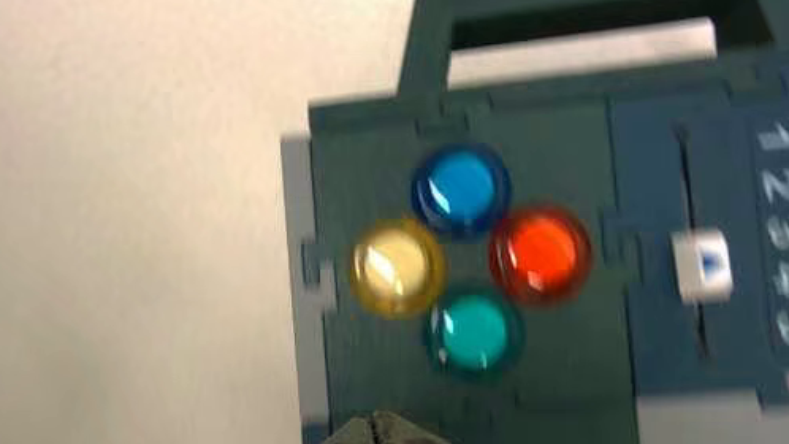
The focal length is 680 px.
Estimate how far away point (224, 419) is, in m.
0.32
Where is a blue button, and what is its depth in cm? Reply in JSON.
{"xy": [460, 187], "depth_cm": 22.1}
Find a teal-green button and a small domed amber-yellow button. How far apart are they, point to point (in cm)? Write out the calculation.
Teal-green button: at (474, 335), depth ≈ 21.9 cm
Small domed amber-yellow button: at (396, 268), depth ≈ 22.4 cm
Offset in the image plane ≈ 3.3 cm
Depth offset = 22.4 − 21.9 = 0.5 cm
Straight-line distance = √(offset in the image plane² + depth offset²) = √(3.3² + 0.5²) = 3.3 cm
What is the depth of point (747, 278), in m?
0.21
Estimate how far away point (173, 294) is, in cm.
32.8
